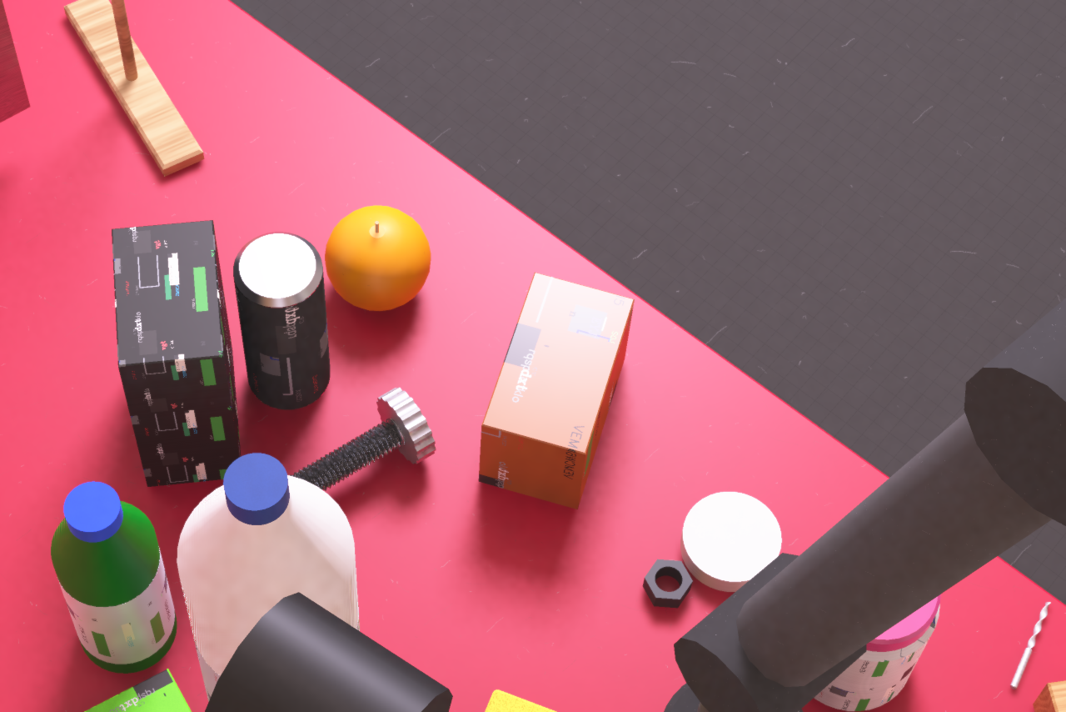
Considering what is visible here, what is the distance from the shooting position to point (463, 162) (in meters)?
2.22

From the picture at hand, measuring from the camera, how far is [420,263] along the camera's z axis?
137.7 centimetres

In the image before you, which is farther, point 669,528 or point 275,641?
point 669,528

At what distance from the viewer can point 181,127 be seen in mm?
1464

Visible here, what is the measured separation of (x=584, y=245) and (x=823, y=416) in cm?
29.9

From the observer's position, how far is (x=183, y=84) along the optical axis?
58.95 inches

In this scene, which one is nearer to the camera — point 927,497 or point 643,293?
point 927,497

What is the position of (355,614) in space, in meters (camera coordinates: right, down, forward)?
(-0.092, 0.134, 1.114)

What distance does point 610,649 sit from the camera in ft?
4.27

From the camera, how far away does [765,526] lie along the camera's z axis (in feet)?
4.36

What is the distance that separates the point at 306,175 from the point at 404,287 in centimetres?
14.0

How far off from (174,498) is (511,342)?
0.23 meters

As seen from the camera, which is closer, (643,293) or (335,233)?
(335,233)

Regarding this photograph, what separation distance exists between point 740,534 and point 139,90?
1.700 ft

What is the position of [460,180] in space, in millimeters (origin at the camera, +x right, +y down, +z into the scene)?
(-49, -120, 1468)

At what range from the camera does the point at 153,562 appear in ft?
3.91

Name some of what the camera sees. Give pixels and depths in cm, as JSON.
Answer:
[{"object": "can", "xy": [283, 319], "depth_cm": 127.1}]

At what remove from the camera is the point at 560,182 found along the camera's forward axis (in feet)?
7.25
